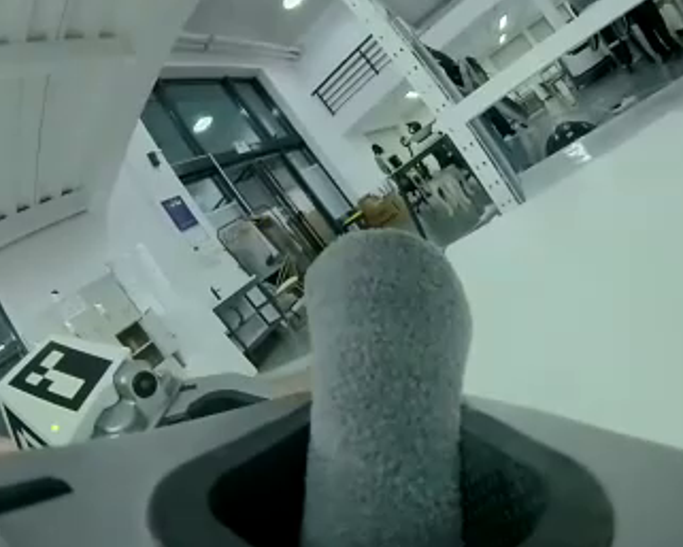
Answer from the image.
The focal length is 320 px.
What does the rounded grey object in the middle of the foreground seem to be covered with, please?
It seems to be covered with a soft, fuzzy fabric.
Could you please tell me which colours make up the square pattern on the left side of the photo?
The square pattern is black and white.
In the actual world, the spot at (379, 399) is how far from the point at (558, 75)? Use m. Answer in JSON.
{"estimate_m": 6.37}
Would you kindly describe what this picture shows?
A tilted wrist-level view shows a rounded upright shape in the foreground beside a broad pale surface, with a workshop-like room, tall glass doors and shelving behind it.
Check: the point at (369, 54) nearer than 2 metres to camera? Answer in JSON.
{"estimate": false}
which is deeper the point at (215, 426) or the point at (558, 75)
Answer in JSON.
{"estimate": "point at (558, 75)"}
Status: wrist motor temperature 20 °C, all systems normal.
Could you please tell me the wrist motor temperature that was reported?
The reported wrist motor temperature is 20 °C.
